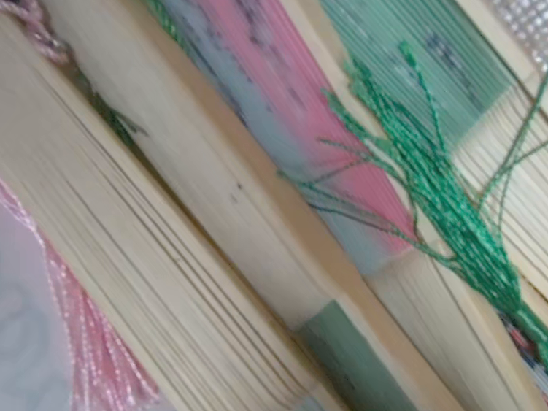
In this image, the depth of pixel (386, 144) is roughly 108 mm.
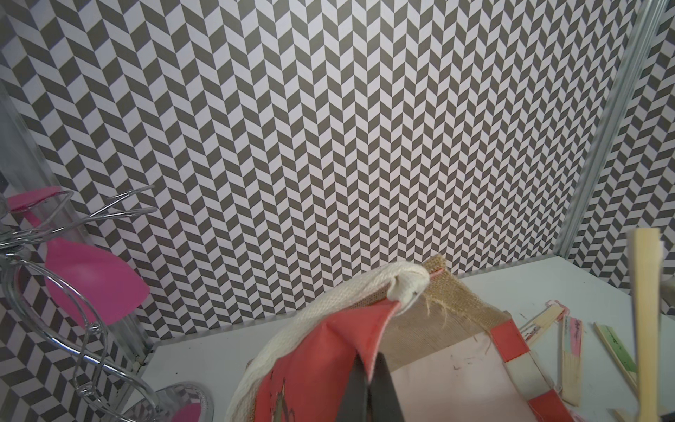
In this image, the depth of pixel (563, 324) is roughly 517 mm.
